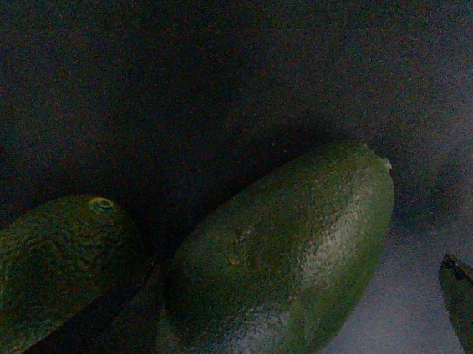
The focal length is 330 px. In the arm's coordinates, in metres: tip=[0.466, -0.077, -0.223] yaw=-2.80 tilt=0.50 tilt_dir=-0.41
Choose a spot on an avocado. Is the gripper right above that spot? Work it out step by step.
Avocado: pixel (277, 277)
Where the gripper would land: (294, 263)
Error right in the picture ≈ 0.000 m
Error up in the picture ≈ 0.002 m
Picture right, in the arm's axes = (cos(yaw), sin(yaw)) = (cos(-2.80), sin(-2.80)) = (-0.942, -0.335)
Picture up, in the arm's axes = (-sin(yaw), cos(yaw)) = (0.335, -0.942)
Move = error right × picture right + error up × picture up = 0.000 × (-0.942, -0.335) + 0.002 × (0.335, -0.942) = (0.001, -0.002) m
New position = tip + move = (0.466, -0.077) + (0.001, -0.002) = (0.467, -0.079) m
Length of the move = √(0.001² + (-0.002)²) = 0.002 m
Lined up (within 0.02 m)? 0.002 < 0.02, so yes
